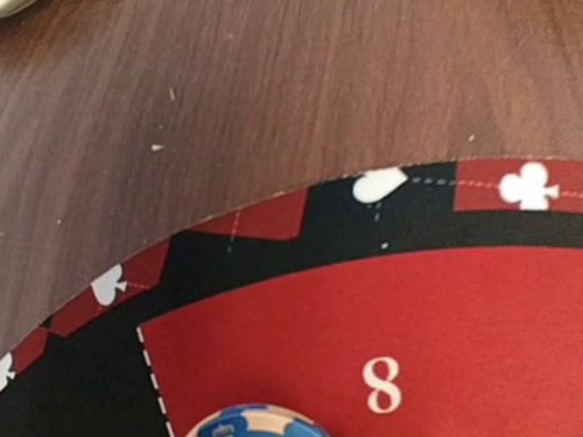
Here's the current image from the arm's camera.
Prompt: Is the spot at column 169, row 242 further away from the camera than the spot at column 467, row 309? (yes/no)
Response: Yes

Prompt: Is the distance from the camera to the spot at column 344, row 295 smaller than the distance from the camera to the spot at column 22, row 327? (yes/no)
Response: Yes

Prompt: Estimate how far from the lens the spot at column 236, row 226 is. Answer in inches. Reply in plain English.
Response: In camera coordinates, the spot at column 236, row 226 has a depth of 5.3 inches.

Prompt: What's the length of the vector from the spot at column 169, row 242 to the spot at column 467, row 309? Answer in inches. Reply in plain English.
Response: A straight line from the spot at column 169, row 242 to the spot at column 467, row 309 would be 3.5 inches long.

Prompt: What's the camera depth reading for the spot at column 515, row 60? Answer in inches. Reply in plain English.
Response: The spot at column 515, row 60 sits 5.2 inches from the camera.

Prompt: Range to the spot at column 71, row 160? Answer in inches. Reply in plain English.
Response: The spot at column 71, row 160 appears at a camera distance of 6.8 inches.

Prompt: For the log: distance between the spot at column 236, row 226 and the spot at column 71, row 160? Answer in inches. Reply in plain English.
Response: The direct distance between the spot at column 236, row 226 and the spot at column 71, row 160 works out to 3.4 inches.

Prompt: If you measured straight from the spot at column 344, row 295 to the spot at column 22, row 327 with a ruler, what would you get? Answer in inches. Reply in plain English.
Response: The straight-line distance between the spot at column 344, row 295 and the spot at column 22, row 327 is 4.8 inches.

